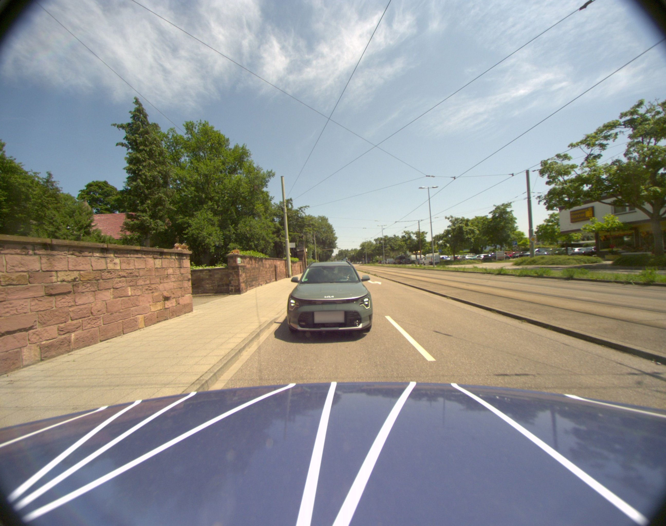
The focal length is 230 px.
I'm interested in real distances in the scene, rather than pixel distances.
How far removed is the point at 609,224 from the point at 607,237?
7270 millimetres

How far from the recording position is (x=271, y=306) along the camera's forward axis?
9135 millimetres

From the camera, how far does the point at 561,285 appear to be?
34.8ft

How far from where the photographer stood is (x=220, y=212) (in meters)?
32.5

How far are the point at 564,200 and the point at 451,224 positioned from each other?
75.4 ft

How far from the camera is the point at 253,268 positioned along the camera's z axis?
14512 millimetres

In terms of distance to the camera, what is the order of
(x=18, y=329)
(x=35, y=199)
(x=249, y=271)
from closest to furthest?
1. (x=18, y=329)
2. (x=249, y=271)
3. (x=35, y=199)

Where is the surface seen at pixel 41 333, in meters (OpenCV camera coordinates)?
(-4.61, 1.07, 3.69)

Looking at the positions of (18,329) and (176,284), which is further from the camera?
(176,284)

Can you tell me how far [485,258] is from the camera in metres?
42.7

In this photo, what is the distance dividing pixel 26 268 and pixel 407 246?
64.9 meters

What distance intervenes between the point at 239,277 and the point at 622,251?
3665 cm

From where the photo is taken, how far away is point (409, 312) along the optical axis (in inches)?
293

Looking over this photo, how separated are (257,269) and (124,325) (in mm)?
10157

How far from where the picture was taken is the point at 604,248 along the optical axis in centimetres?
2696

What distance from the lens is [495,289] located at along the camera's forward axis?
428 inches

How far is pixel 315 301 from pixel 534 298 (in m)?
8.46

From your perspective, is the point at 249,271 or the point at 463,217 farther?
the point at 463,217

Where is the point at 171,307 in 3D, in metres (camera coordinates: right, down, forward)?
(-4.60, 1.19, 6.60)

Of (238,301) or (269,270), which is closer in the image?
(238,301)

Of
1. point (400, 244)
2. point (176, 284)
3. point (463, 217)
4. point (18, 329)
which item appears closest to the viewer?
point (18, 329)

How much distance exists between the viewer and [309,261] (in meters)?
43.8

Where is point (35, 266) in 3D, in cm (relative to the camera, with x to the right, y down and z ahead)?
(-469, 2, 368)
